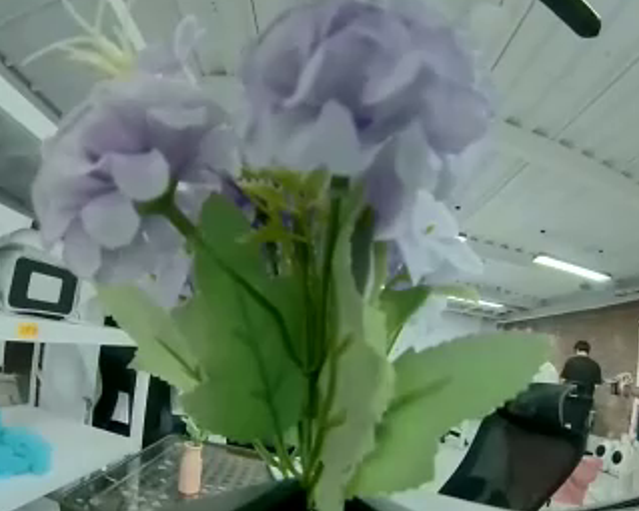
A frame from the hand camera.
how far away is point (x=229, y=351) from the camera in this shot 0.09 m.
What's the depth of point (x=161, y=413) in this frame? 1.26 m.
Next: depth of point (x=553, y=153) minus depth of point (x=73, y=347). 1.00 m.
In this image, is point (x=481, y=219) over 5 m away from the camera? No.
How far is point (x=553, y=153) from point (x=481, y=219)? 1.40 m.
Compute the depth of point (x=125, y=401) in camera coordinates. 1.21 m.
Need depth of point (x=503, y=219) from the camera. 3.31 m.
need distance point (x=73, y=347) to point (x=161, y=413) 0.54 m.
